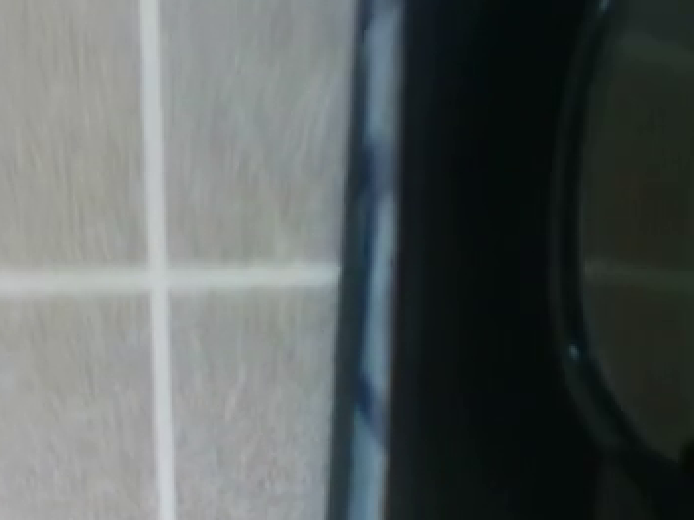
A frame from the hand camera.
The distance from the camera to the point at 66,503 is 19.9 centimeters.
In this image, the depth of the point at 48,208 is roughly 19.2 centimeters.
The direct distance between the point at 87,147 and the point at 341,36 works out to 4.5 centimeters.
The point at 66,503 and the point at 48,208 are 5.1 centimeters apart.
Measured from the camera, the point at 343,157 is 19.8 centimeters away.
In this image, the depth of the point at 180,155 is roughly 19.4 centimeters.
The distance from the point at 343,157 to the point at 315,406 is 4.3 centimeters.
